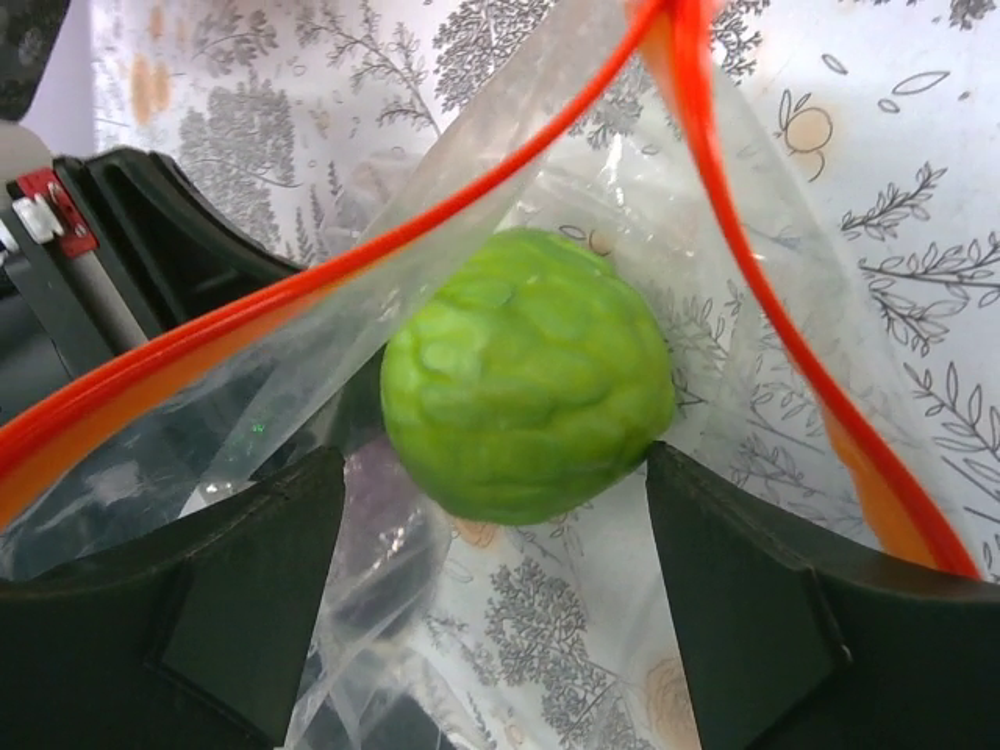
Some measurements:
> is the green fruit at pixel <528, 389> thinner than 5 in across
yes
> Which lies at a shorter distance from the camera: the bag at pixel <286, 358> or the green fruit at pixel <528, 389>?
the green fruit
